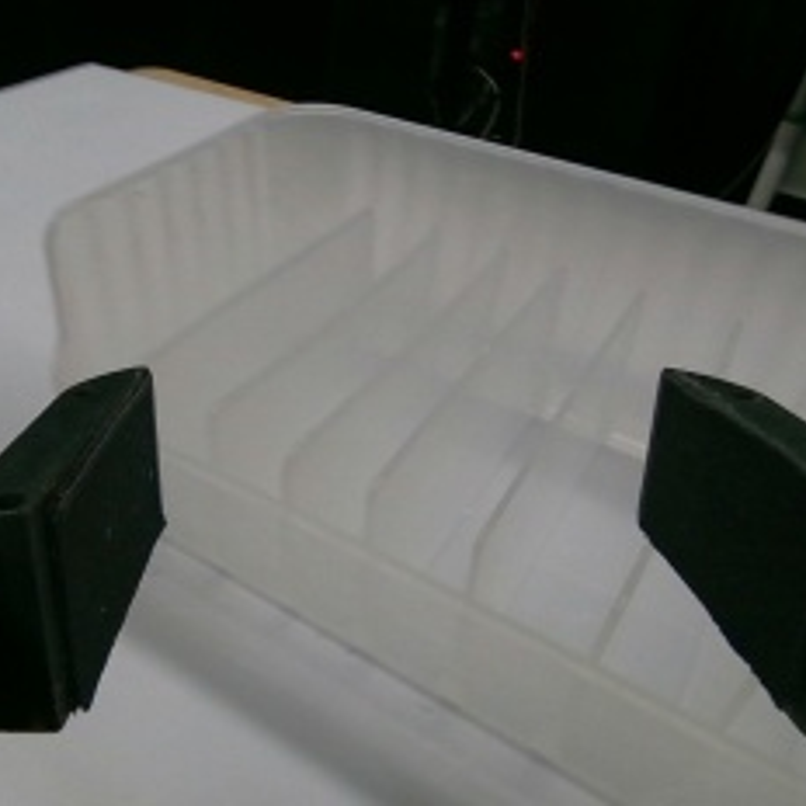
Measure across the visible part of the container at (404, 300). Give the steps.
Actual size ≈ 16.1 cm
Opposite edges: (478, 722), (614, 179)
Size in pixels = √((614 − 478)² + (722 − 179)²) = 560 px
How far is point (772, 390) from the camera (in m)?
0.23
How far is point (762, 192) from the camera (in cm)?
149.6
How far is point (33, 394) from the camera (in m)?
0.28
